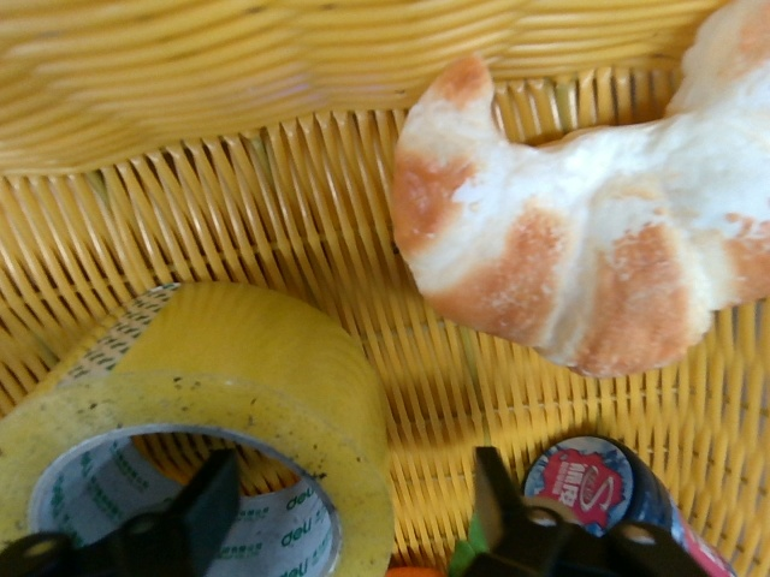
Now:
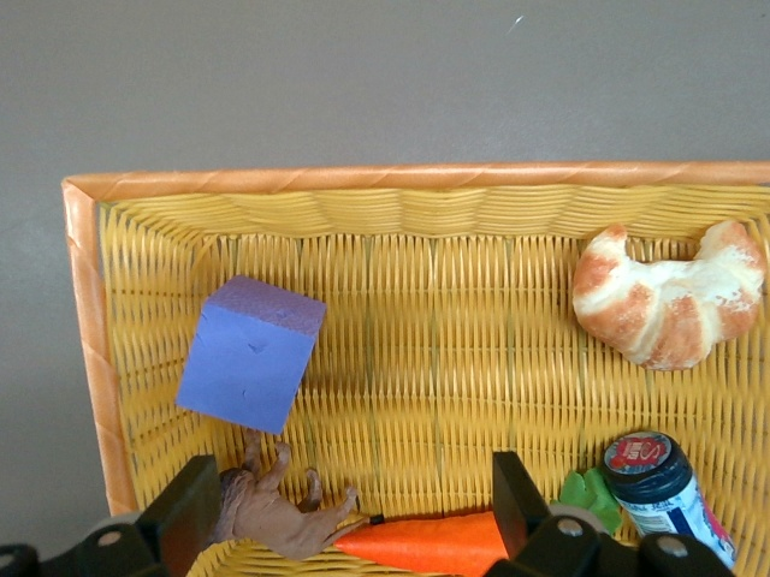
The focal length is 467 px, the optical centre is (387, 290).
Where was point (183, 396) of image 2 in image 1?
out of view
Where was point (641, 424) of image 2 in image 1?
[587, 419]
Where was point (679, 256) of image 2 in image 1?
[635, 109]
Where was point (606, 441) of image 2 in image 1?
[532, 450]
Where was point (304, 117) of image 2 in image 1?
out of view
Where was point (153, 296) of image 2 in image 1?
out of view
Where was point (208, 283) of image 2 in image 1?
out of view
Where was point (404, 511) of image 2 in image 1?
out of view
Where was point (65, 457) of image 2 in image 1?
out of view
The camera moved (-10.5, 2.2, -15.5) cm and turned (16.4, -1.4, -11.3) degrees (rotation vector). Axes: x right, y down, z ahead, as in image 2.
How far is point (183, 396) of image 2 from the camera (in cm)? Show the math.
Match in image 1: out of view, so can't triangulate
Estimated depth ≈ 24.6 cm
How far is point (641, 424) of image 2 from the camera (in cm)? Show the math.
Match in image 1: (587, 419)
Lens distortion: small
Without the rotation = (587, 419) rotated by (-16.4, 1.4, 11.3) degrees = (583, 629)
Shift in y = 629 − 424 = 205 px
Pixels from centre = 629 − 290 = 339 px
Depth = (focal length × move down − pixels from centre × move ahead) ÷ shift = (467 × 2.2 − 339 × (-15.5)) ÷ 205 = (1027.4 − (-5254.5)) ÷ 205 = 6281.9 ÷ 205 = 30.6 cm
